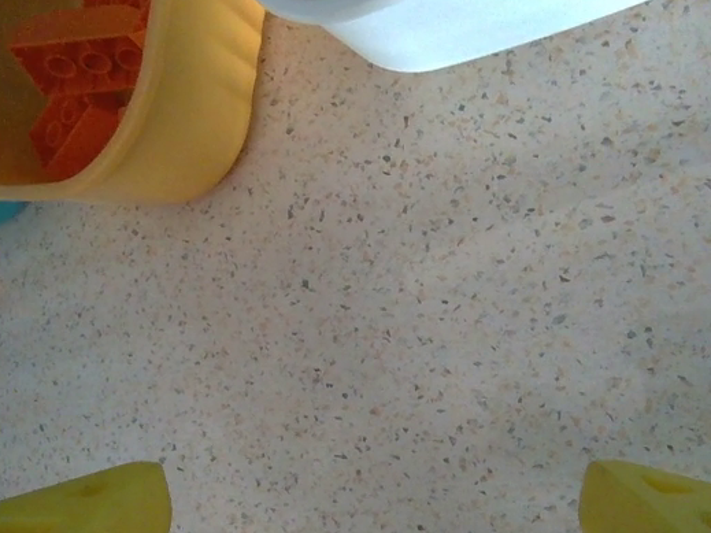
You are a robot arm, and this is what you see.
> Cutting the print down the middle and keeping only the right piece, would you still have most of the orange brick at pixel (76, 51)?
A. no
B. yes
A
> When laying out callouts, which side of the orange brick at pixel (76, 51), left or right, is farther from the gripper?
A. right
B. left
B
